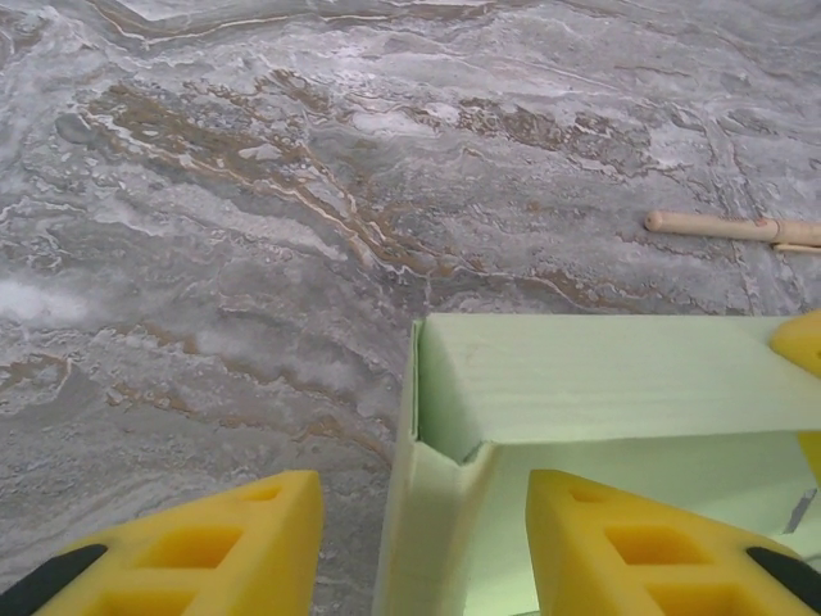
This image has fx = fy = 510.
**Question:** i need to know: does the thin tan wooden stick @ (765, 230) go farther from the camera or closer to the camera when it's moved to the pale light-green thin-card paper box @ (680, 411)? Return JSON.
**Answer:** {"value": "closer"}

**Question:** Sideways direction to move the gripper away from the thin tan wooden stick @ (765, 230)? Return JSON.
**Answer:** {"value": "left"}

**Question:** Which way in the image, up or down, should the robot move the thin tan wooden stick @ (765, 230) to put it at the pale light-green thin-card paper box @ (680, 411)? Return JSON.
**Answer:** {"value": "down"}

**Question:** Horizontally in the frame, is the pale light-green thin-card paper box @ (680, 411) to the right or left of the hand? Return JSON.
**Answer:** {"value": "right"}

